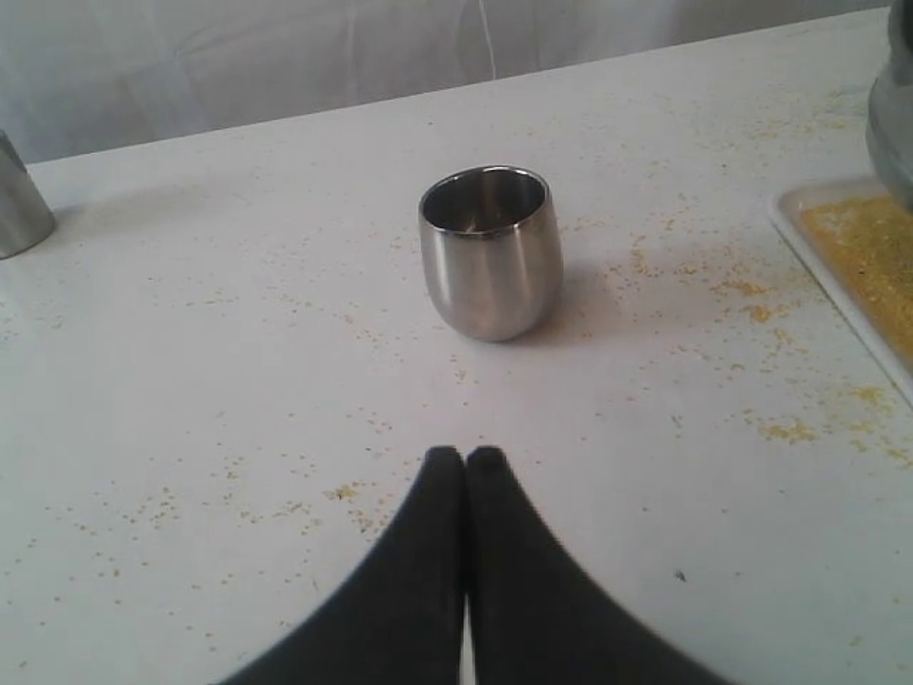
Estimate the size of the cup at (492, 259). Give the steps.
True size ~ 9.5 cm
Endpoints: (480, 167), (503, 342)
Apparent size = sqrt((503 - 480)**2 + (342 - 167)**2) = 177 px
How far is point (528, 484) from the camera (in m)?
0.298
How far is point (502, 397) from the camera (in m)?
0.342
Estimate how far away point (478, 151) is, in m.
0.561
